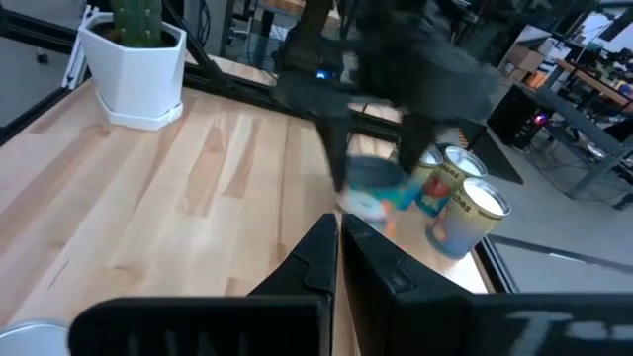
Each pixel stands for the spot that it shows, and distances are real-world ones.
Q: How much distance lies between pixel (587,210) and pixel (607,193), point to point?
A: Around 0.56 m.
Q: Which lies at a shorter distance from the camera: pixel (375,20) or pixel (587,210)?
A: Pixel (375,20).
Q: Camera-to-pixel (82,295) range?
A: Around 0.31 m.
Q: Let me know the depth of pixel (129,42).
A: Around 0.48 m.
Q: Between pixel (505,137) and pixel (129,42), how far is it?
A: Around 3.72 m.
